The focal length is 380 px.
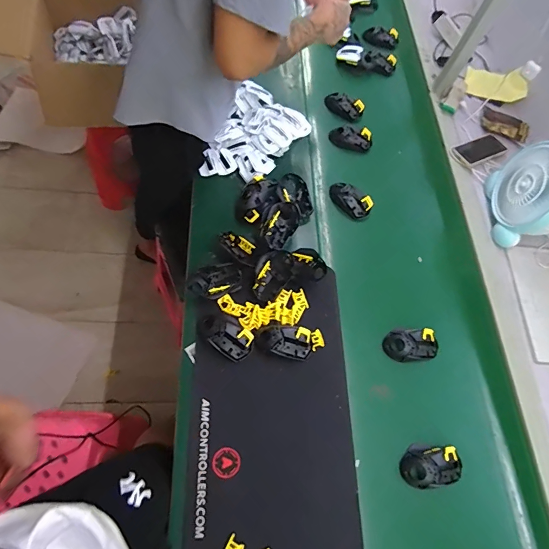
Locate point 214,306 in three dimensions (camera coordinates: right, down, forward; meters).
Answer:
(-0.127, 0.067, 0.813)

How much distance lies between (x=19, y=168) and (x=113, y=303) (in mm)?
900

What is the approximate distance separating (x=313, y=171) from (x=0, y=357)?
132.6 centimetres

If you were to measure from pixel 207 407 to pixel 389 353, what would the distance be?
15.86 inches

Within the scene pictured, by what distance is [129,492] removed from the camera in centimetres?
53.8

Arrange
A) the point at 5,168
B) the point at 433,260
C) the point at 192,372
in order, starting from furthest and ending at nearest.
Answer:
the point at 5,168 → the point at 433,260 → the point at 192,372

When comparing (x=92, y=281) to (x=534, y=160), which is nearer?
(x=534, y=160)

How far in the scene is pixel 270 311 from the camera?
0.813 metres

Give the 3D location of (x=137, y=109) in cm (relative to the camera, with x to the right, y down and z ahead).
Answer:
(-29.4, -35.5, 81.9)

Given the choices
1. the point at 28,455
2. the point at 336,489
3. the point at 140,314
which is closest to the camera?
the point at 28,455

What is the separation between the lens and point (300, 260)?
0.858 meters

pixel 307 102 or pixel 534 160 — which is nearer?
pixel 534 160

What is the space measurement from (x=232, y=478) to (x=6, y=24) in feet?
4.823

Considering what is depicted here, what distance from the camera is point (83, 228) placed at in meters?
1.771

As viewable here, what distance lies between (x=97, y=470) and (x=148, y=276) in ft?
3.483

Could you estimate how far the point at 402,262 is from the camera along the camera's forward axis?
1139 millimetres

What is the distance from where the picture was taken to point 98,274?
5.381ft

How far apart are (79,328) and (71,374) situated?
0.183m

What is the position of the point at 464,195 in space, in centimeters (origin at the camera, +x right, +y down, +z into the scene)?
(53.1, -22.0, 106.4)

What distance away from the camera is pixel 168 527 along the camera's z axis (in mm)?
638

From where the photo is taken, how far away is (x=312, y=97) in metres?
1.177

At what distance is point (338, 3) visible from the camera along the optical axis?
84.2 centimetres

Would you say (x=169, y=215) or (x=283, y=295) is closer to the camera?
(x=283, y=295)
